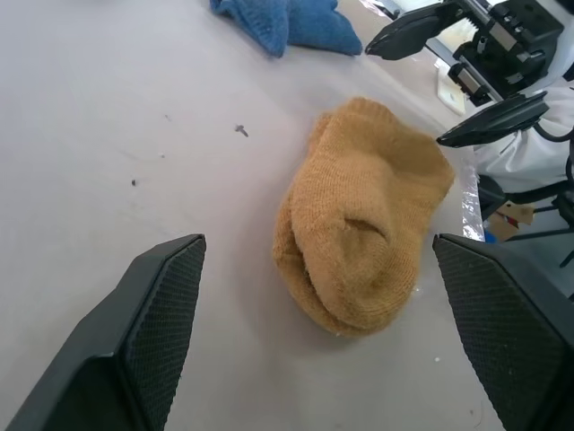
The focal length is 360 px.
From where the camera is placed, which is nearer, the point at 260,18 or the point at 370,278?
the point at 370,278

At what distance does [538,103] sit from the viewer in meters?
0.205

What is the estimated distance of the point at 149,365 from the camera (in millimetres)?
64

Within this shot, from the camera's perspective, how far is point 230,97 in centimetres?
20.0

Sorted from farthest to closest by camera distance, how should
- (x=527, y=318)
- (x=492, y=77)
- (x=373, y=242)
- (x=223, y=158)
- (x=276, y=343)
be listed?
(x=492, y=77)
(x=223, y=158)
(x=373, y=242)
(x=276, y=343)
(x=527, y=318)

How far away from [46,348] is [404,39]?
245 millimetres

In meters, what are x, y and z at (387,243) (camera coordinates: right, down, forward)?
(0.040, 0.011, 0.144)

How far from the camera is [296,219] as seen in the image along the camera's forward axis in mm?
133

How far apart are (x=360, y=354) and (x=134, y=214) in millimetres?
98

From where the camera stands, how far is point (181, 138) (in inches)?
6.27

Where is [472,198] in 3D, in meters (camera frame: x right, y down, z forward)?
(0.153, -0.015, 0.291)

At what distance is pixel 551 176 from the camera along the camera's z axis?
80.3 cm

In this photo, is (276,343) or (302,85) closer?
(276,343)

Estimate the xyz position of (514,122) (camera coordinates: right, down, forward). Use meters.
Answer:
(0.129, -0.054, 0.200)

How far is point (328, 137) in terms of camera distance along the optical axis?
0.612ft

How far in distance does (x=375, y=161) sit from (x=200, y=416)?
0.151 metres

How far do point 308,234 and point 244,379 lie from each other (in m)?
0.052

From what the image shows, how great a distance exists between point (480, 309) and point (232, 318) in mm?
74

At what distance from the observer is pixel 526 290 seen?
0.066 meters

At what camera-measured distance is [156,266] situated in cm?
7.6

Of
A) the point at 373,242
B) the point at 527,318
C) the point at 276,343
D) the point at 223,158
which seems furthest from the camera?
the point at 223,158

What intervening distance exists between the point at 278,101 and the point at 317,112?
0.033 meters

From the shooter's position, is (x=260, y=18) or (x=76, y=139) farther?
(x=260, y=18)
